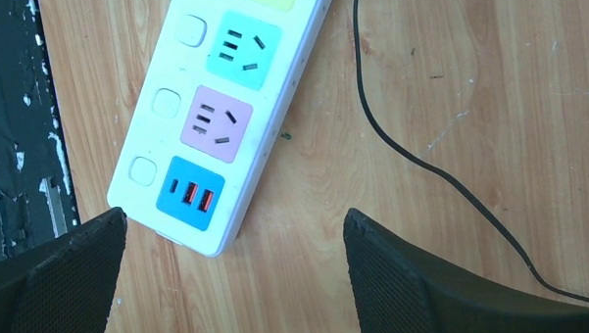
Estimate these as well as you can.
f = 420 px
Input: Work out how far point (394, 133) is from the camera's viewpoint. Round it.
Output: 24cm
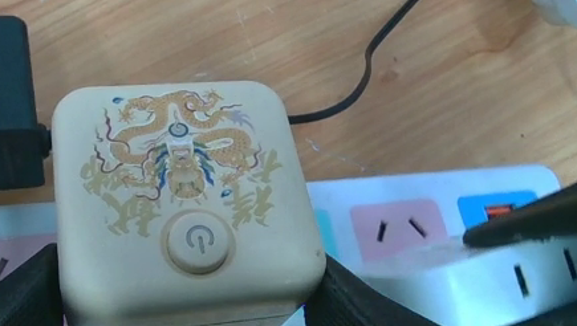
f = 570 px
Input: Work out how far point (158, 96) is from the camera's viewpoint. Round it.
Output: 13cm
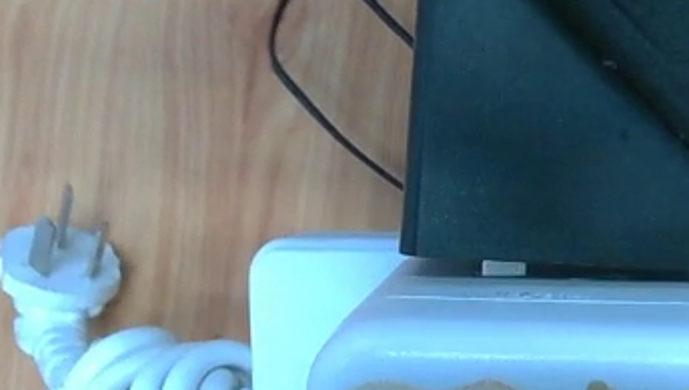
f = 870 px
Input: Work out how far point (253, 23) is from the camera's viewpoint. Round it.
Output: 28cm
